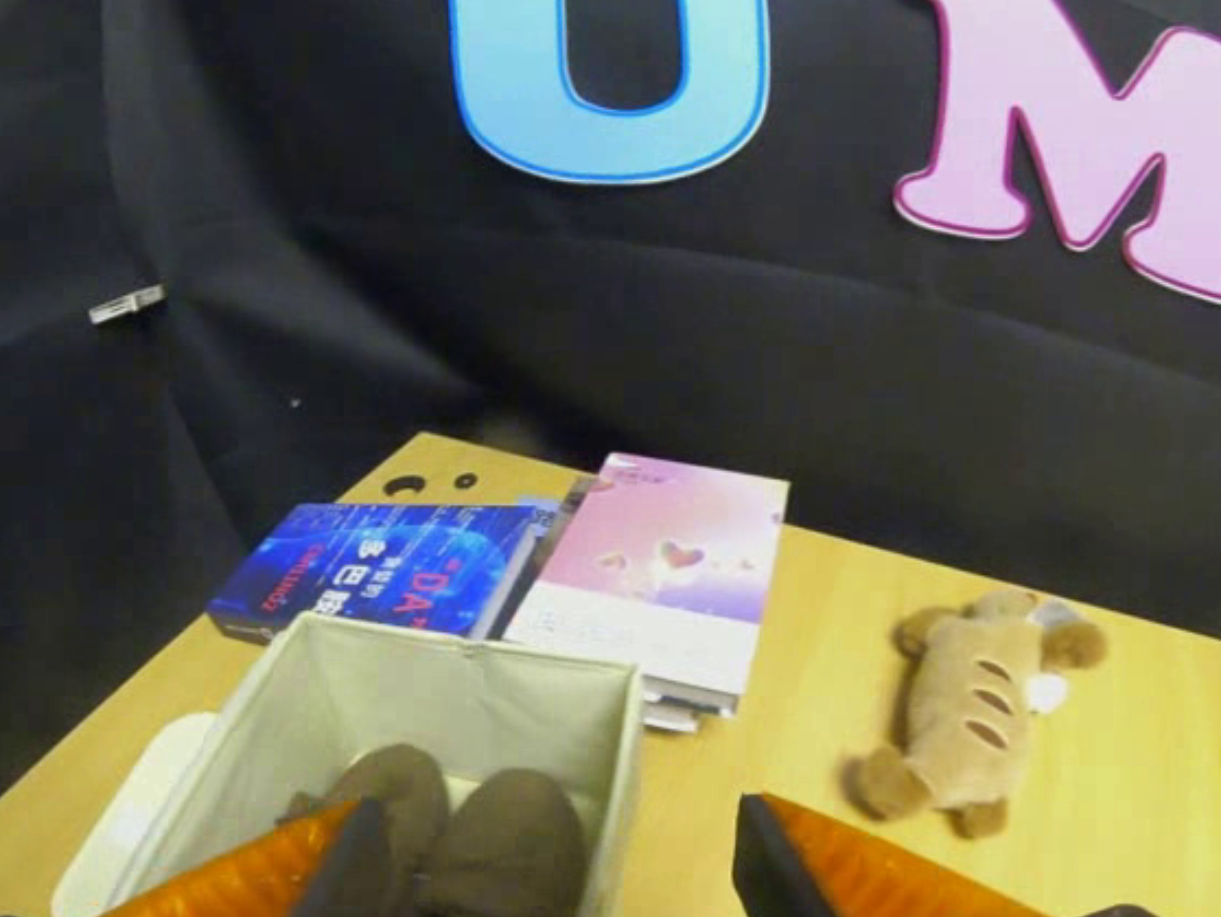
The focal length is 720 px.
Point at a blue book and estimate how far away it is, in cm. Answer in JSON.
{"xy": [379, 570], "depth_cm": 58.9}
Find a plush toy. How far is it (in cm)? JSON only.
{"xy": [970, 701], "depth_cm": 42.2}
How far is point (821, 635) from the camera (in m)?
0.562
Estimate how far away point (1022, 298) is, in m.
0.507
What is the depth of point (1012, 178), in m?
0.440
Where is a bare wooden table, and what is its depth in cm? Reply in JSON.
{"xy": [1123, 854], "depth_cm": 34.8}
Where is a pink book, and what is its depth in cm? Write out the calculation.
Pixel: (664, 570)
Edge pixels: (555, 548), (767, 603)
Span in pixels = √((767 − 555)² + (603 − 548)²) = 219 px
Actual span ≈ 16.0 cm
Depth = focal length × actual span ÷ span in pixels = 720 × 16.0 ÷ 219 = 52.6 cm
